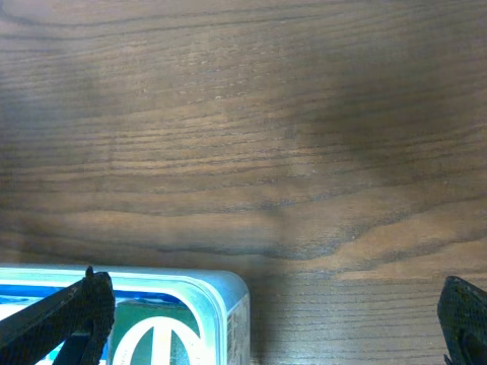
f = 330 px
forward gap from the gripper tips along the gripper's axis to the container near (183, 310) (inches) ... 2
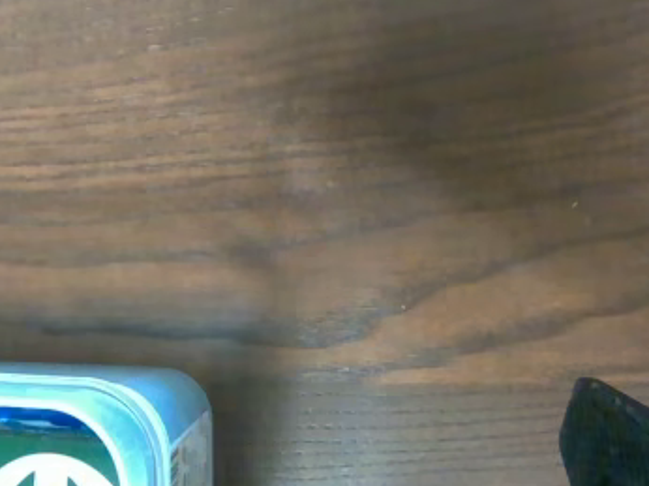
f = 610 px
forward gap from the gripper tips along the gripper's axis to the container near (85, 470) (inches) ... 2
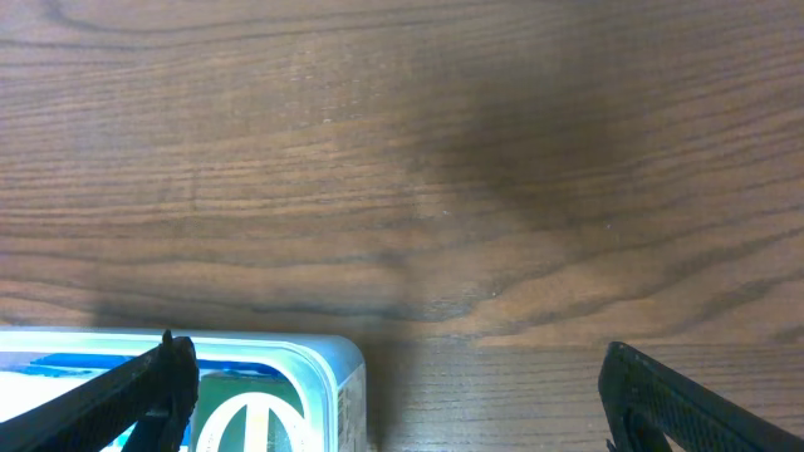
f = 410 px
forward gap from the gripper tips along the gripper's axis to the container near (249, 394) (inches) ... 2
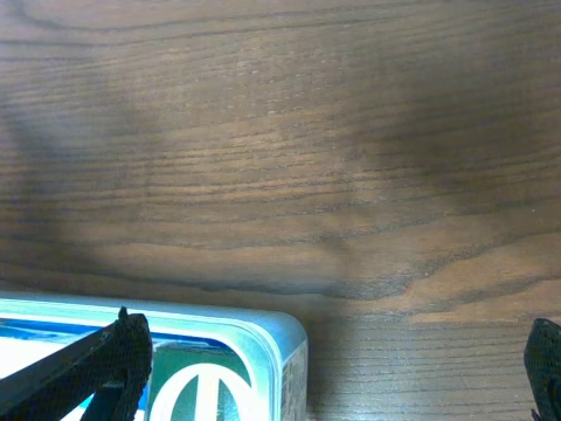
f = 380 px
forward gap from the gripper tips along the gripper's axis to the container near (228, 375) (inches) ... 2
